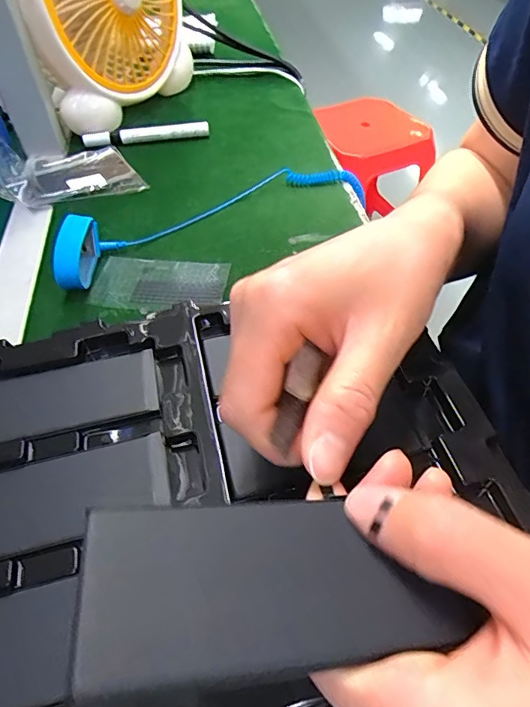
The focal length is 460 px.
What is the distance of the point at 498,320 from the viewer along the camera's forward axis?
219 millimetres

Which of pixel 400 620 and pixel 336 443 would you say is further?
pixel 336 443

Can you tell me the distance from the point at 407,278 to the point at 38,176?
0.438 metres

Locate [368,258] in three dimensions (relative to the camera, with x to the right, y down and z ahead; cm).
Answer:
(3.8, -3.5, 17.0)

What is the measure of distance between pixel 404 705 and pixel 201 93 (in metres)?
0.677

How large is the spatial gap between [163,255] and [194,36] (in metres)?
0.451

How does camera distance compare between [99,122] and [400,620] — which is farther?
[99,122]

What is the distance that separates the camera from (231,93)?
1.996ft

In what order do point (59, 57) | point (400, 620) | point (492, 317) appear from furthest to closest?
1. point (59, 57)
2. point (492, 317)
3. point (400, 620)

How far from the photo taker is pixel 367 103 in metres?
1.204

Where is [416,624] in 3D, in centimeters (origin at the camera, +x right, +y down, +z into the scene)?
(3.7, 6.6, 11.2)

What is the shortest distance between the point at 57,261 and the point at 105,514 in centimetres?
28.4

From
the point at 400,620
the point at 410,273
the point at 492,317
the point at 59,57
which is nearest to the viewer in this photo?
the point at 400,620

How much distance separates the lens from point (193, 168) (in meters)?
0.492

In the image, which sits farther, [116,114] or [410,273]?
[116,114]

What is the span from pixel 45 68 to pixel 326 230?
356 millimetres

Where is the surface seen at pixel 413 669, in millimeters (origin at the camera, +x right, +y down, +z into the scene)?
(32, 69, 100)

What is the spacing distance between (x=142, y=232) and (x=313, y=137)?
0.236 m

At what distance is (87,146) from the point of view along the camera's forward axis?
20.22 inches

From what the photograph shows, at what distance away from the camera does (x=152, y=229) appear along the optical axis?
434 millimetres

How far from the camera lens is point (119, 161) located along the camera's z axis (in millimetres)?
485

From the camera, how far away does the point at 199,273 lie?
38.2 cm

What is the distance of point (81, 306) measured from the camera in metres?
0.359
